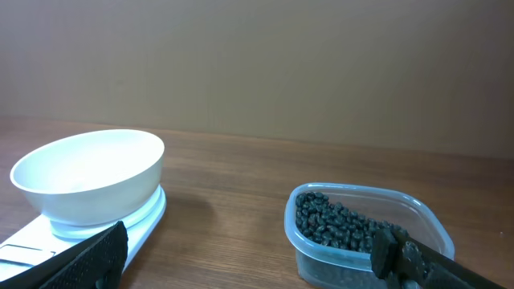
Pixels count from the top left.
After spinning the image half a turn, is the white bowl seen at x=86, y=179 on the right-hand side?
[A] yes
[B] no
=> A
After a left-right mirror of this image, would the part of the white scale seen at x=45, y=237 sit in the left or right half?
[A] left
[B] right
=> B
